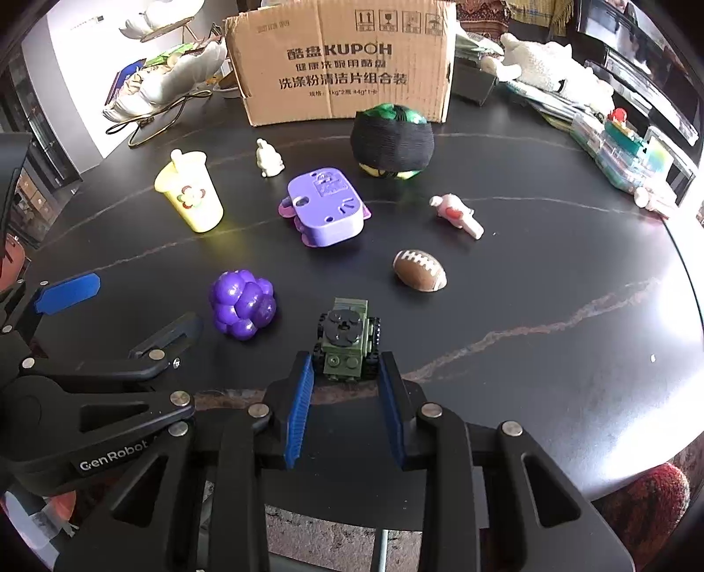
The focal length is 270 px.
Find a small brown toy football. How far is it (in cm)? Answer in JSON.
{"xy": [419, 270], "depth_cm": 13.8}
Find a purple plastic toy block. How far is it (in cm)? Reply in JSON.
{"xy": [328, 207], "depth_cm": 15.3}
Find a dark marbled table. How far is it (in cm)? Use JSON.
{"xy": [550, 308], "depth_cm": 13.5}
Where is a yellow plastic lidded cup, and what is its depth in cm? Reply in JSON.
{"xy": [189, 193], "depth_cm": 15.8}
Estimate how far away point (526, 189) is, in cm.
19.1
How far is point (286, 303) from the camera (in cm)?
15.4
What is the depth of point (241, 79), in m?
0.219
